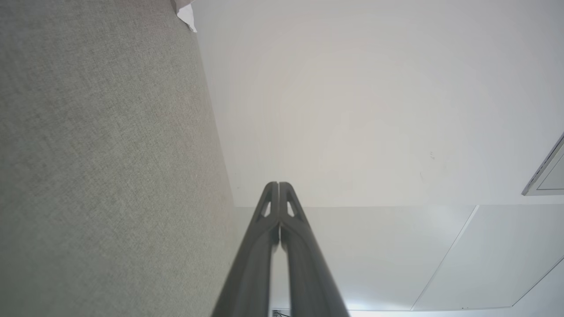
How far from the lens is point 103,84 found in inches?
6.19

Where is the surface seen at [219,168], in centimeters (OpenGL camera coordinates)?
(-11.7, -3.0, -40.4)

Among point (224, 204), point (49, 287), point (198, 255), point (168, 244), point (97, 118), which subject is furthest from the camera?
point (224, 204)

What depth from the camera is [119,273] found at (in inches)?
6.45

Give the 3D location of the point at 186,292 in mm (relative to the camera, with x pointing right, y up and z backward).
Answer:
(-112, -166, -250)

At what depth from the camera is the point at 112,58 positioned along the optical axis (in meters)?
0.166

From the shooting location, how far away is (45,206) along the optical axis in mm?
117

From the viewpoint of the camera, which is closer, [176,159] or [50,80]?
[50,80]

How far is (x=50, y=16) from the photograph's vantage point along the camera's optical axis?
0.393 feet

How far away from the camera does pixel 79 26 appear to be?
139mm

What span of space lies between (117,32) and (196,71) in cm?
16.2

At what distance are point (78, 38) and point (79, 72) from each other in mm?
24

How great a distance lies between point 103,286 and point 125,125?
124 mm

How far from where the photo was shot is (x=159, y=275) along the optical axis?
0.207 meters

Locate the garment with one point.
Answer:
(187, 15)

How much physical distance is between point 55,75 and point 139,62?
0.271 ft

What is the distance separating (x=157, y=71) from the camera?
22.5 cm

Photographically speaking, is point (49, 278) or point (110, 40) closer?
point (49, 278)
